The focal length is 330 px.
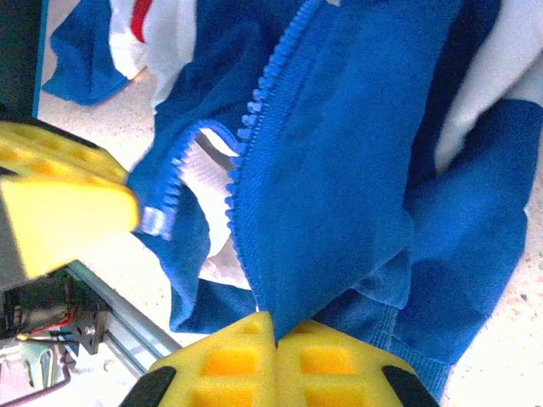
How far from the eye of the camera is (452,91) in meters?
0.15

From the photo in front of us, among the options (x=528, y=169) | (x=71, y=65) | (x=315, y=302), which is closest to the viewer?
(x=315, y=302)

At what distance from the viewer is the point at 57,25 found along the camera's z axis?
530 millimetres

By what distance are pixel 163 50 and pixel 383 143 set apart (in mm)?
259

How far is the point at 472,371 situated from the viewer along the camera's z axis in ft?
0.53

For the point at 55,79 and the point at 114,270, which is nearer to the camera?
the point at 114,270

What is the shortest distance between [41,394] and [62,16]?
1.754 feet

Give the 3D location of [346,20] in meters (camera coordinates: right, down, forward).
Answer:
(0.024, -0.060, 0.106)

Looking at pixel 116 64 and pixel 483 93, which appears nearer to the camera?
pixel 483 93

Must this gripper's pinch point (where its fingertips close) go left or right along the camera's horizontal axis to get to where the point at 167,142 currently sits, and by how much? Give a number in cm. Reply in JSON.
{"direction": "left", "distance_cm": 4.1}

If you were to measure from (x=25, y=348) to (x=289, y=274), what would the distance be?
2.040 feet

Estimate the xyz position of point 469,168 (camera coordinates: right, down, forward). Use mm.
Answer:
(82, -16, 138)

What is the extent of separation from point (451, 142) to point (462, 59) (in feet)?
0.13

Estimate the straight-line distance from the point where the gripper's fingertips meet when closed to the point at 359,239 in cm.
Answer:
3.4

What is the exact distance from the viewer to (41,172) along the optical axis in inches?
4.36

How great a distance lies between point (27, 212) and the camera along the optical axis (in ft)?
0.33

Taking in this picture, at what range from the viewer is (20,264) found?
10.5cm

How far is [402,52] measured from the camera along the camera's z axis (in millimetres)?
109

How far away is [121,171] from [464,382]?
0.610ft

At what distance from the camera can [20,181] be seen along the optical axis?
0.320 ft

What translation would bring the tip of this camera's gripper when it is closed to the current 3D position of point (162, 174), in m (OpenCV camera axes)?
(-0.041, -0.046, 0.026)

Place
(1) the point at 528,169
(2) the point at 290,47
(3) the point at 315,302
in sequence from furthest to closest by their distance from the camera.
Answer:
(1) the point at 528,169
(2) the point at 290,47
(3) the point at 315,302

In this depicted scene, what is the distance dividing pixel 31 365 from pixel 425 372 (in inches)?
23.19

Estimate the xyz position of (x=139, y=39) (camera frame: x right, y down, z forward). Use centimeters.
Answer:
(-12.6, -15.8, 31.1)

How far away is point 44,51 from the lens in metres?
0.57

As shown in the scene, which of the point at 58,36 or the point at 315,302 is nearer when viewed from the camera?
the point at 315,302

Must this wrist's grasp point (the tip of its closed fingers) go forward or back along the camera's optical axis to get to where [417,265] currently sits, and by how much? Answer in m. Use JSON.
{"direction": "forward", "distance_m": 0.060}
